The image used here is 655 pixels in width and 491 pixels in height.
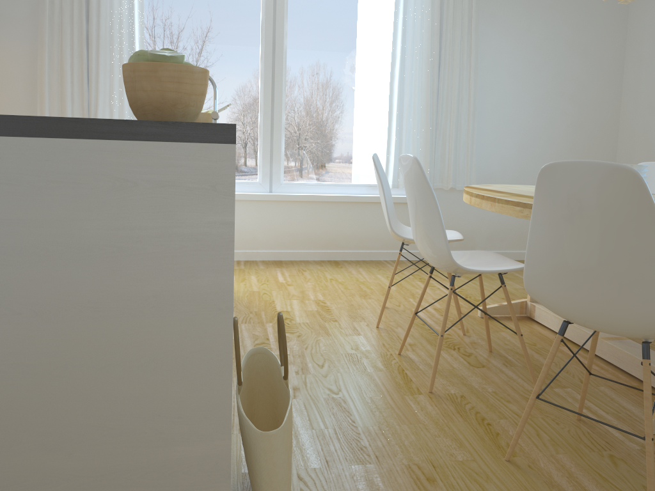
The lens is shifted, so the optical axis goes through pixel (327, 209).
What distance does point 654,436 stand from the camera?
1864 mm

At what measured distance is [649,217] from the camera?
4.36 feet

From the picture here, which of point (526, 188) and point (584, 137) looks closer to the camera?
point (526, 188)

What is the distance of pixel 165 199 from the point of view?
110 centimetres

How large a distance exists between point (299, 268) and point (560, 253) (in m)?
2.97

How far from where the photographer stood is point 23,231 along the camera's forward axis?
1.07 m

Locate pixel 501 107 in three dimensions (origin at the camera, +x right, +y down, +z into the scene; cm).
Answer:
(148, -87, 482)

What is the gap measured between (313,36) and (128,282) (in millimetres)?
3808

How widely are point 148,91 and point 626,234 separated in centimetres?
118

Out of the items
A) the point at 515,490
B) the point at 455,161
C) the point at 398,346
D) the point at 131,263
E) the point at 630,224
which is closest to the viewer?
the point at 131,263

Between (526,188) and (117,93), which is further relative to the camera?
(117,93)

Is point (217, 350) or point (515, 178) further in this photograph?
point (515, 178)

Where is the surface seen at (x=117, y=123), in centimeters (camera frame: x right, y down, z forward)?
(-40, -16, 107)

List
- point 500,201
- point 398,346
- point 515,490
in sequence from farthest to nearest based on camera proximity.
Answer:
point 398,346 → point 500,201 → point 515,490

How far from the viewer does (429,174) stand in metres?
4.61

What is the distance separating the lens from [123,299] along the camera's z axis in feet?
3.64

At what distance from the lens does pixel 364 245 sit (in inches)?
187

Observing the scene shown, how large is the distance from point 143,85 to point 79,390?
671mm

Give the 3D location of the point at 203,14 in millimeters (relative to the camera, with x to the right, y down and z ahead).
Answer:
(-971, -1526, 4417)

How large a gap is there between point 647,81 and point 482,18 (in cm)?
146

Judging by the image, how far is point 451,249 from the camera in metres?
4.88

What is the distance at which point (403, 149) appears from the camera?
4.62 metres

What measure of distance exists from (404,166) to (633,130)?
3483mm
